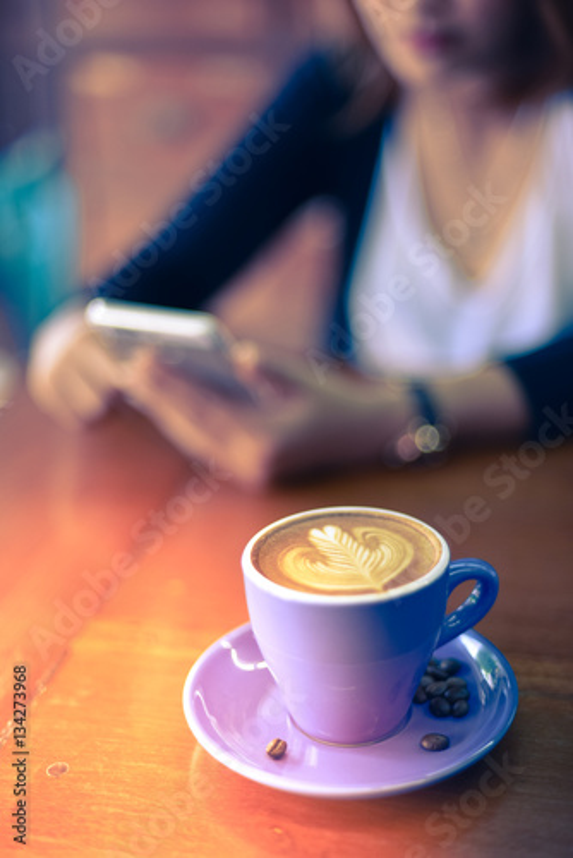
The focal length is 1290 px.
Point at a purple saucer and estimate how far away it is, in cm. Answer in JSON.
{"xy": [328, 769], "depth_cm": 53.2}
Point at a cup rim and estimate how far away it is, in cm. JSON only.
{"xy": [331, 598], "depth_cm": 51.8}
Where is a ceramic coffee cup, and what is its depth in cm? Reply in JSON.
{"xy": [355, 613], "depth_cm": 51.5}
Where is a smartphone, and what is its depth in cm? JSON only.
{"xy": [168, 340], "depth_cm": 83.8}
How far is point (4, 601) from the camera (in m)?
0.671
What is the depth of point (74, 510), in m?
0.768
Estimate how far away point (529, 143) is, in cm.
114.7
